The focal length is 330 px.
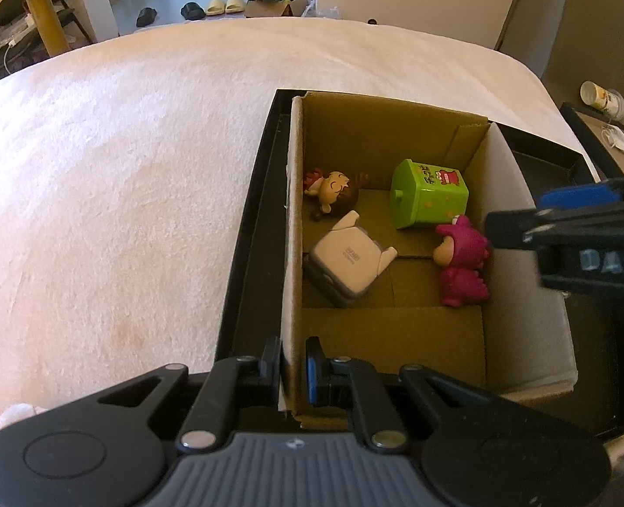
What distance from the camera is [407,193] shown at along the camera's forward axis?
0.231 meters

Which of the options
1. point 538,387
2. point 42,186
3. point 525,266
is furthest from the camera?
point 42,186

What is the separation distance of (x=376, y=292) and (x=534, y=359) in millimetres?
120

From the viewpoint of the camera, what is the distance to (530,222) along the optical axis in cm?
15.9

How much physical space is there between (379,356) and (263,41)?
470 mm

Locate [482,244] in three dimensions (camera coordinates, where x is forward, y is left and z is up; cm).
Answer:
(21.1, -12.3, 0.7)

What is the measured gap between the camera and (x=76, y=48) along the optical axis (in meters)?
1.027

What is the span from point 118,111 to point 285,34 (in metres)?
0.285

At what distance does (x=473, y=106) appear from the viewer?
1.232ft

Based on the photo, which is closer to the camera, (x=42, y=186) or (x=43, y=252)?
(x=43, y=252)

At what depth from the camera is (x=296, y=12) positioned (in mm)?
1136

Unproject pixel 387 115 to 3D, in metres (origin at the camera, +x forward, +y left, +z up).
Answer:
(0.210, -0.053, 0.097)

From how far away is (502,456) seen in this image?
0.048 meters

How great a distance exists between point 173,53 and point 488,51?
1.879 ft

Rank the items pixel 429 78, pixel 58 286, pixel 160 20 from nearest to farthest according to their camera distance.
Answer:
pixel 58 286 → pixel 429 78 → pixel 160 20

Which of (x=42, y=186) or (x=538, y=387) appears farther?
(x=42, y=186)

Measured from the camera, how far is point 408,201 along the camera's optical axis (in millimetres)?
229

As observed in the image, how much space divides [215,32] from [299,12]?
0.988 m

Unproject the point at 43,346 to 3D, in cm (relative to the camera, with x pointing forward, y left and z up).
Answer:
(19.7, 22.7, -7.7)

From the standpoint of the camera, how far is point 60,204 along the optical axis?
0.265m

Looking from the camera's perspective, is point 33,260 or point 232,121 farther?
point 232,121

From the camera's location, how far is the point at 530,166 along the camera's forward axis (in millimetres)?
327

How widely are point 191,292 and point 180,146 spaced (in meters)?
0.167
